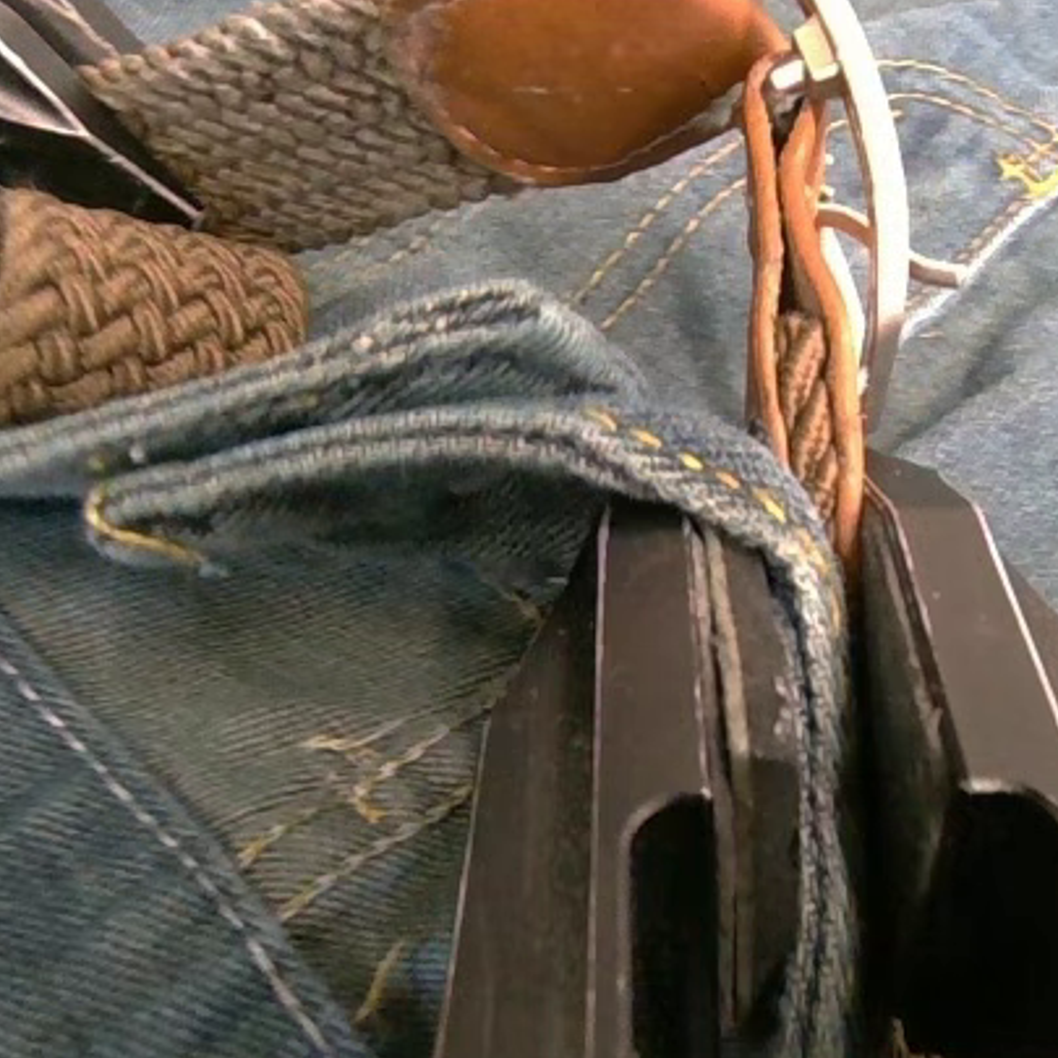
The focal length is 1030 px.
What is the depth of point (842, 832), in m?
0.066
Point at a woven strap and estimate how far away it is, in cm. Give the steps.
Location: (275, 111)
Endpoints: (252, 11), (341, 240)
Apparent span = √((341 − 252)² + (240 − 11)²) = 246 px
Physical span ≈ 2.6 cm
Depth = focal length × physical span ÷ apparent span = 1030 × 2.6 ÷ 246 = 10.9 cm
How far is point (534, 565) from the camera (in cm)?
10.0
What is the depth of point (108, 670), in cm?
9.7
